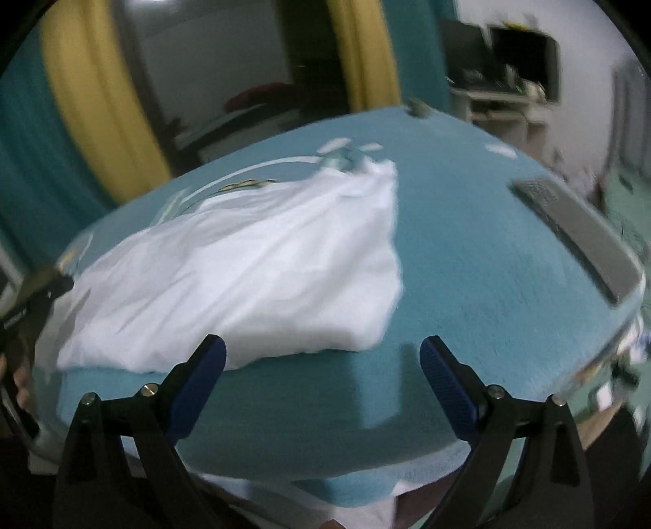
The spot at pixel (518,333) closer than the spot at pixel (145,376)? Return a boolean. true
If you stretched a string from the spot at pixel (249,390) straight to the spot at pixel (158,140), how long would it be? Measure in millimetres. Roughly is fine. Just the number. 746
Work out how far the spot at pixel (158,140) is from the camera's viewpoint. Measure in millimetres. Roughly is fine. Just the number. 539
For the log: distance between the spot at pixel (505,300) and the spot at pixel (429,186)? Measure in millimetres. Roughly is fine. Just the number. 134
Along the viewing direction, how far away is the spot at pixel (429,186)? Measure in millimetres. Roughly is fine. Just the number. 215
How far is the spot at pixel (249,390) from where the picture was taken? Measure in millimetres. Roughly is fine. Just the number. 124
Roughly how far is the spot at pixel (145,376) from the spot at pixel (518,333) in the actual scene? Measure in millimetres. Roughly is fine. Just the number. 249
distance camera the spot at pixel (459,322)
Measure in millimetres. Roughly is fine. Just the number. 124
